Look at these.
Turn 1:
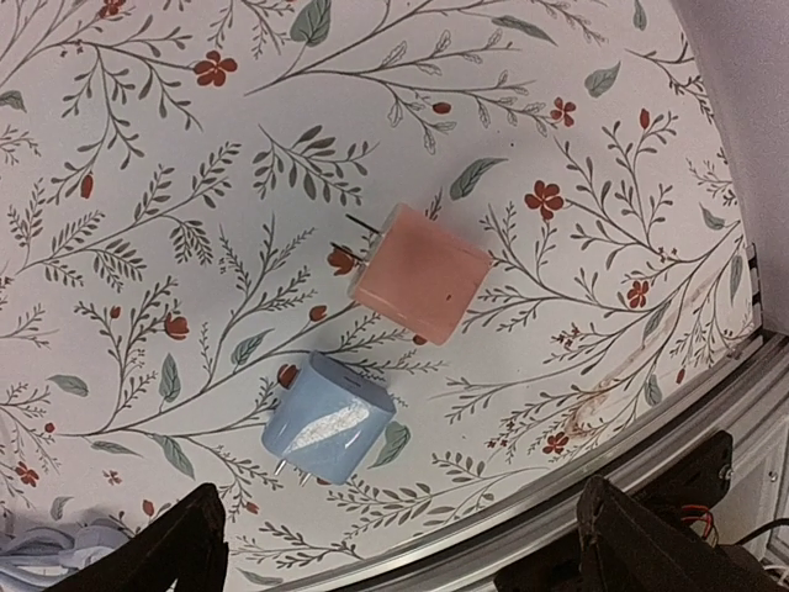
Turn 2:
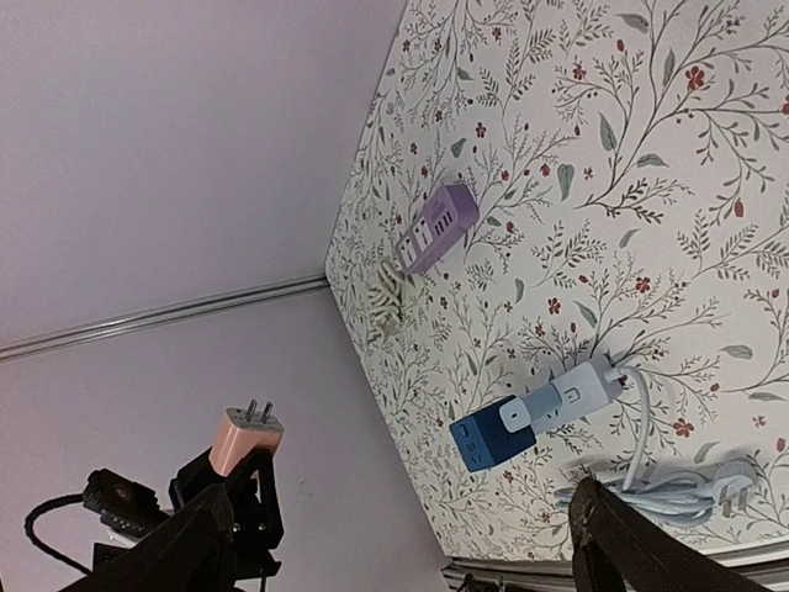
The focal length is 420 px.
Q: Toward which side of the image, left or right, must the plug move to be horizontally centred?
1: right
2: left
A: 1
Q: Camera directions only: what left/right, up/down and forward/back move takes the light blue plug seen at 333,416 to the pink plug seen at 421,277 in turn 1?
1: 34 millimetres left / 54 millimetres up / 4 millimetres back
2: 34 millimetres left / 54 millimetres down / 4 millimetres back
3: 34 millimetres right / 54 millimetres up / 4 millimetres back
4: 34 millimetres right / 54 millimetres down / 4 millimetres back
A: 3
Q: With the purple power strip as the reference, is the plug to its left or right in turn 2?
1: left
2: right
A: 1
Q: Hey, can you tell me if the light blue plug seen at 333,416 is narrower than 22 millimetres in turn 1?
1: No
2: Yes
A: 1
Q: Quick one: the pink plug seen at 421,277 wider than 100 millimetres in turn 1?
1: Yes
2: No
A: 2
